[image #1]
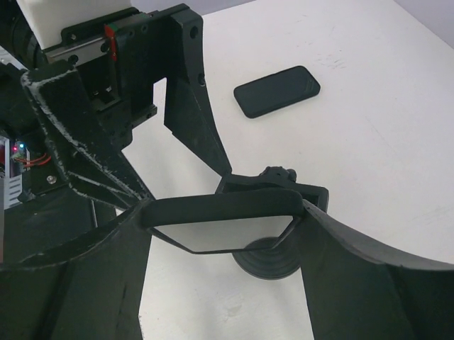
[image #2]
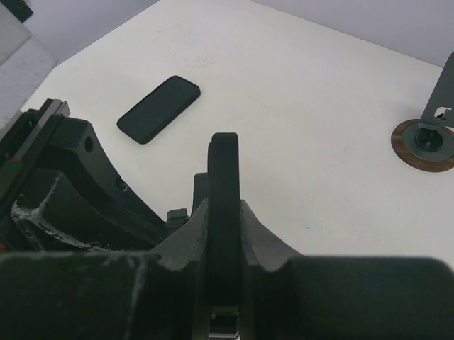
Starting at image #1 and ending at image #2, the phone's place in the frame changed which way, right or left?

Left

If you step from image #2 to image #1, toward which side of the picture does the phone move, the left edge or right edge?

Right edge

